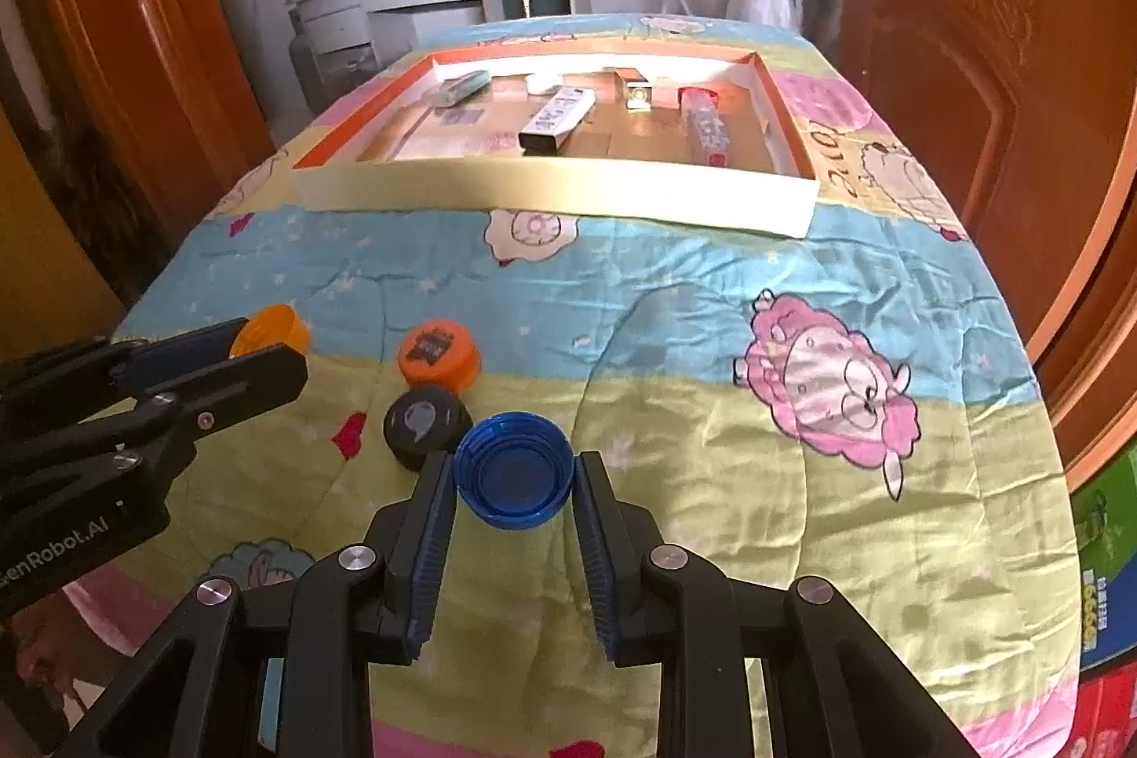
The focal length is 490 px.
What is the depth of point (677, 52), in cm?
34.1
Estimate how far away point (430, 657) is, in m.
0.116
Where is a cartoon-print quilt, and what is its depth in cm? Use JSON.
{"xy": [829, 406], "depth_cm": 14.7}
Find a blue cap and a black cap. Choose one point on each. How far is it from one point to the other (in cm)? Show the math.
Blue cap: at (515, 462), depth ~ 12.2 cm
Black cap: at (428, 420), depth ~ 15.9 cm
Offset in the image plane ~ 3.0 cm
Depth offset = 15.9 - 12.2 = 3.7 cm
Total distance = sqrt(offset in the image plane**2 + depth offset**2) = sqrt(3.0**2 + 3.7**2) = 4.8 cm
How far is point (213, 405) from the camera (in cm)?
11.3
